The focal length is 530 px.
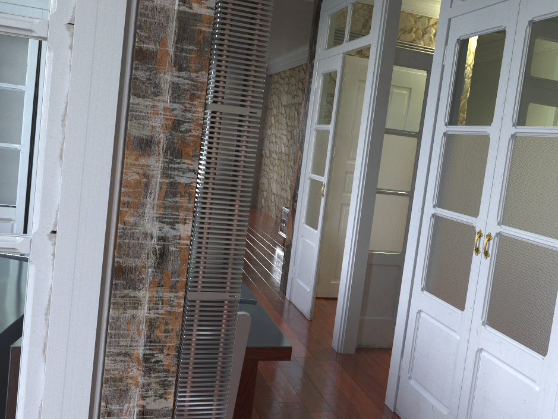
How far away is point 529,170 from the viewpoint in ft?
7.15

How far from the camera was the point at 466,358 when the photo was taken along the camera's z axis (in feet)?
8.07

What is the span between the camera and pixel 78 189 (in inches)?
41.8

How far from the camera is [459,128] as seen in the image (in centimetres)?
262

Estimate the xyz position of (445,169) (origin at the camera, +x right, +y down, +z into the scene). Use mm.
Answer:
(866, -206, 2730)

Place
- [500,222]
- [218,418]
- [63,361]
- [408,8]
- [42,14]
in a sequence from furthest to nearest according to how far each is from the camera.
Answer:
[408,8], [500,222], [218,418], [63,361], [42,14]

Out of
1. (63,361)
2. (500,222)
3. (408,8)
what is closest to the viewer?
(63,361)

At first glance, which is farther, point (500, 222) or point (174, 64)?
point (500, 222)

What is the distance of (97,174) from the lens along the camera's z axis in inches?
42.0

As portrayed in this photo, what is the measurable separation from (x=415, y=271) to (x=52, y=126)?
230cm

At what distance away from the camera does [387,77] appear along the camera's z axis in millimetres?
3552

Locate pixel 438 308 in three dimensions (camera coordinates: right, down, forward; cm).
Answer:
(80, 50, 269)

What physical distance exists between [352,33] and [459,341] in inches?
97.3

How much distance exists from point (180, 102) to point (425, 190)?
2055 mm

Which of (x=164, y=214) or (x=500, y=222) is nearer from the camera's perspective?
(x=164, y=214)

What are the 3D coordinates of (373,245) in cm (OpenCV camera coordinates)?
(69, 26, 385)

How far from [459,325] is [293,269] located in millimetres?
2420

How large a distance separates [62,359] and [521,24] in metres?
2.18

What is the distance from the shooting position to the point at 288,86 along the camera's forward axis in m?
9.59

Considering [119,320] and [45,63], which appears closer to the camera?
[45,63]

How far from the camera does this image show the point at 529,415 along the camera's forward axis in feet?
6.90

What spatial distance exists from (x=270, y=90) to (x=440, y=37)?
26.8ft

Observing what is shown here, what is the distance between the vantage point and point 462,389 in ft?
8.14
